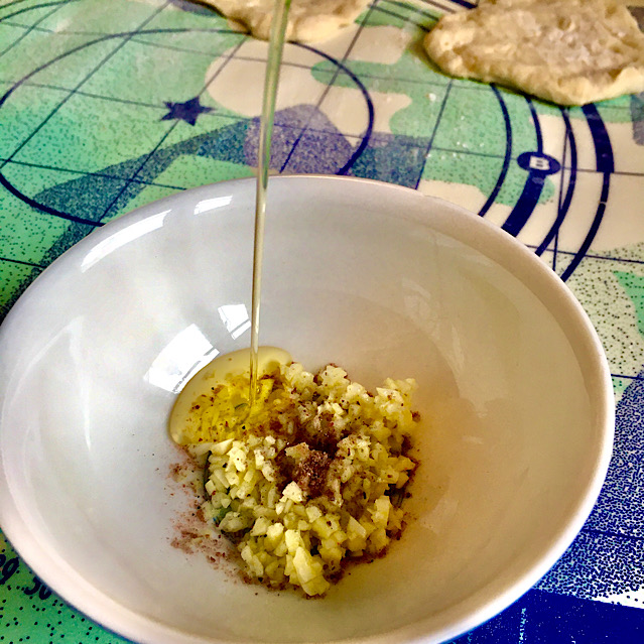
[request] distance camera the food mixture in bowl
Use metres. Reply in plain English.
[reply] Along the camera's viewing axis, the food mixture in bowl is 0.222 meters out.
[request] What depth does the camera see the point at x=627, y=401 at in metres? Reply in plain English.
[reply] The estimated depth of the point at x=627, y=401 from the camera is 0.250 meters.
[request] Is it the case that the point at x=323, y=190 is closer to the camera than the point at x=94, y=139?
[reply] yes
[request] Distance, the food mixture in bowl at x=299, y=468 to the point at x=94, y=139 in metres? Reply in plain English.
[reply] Straight-line distance, the food mixture in bowl at x=299, y=468 to the point at x=94, y=139: 0.156 meters.
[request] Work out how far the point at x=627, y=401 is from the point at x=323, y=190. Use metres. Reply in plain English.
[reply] The distance of the point at x=627, y=401 from the point at x=323, y=190 is about 0.095 meters.
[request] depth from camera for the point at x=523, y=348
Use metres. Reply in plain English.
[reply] The camera's distance to the point at x=523, y=348 comes out to 0.229 meters.
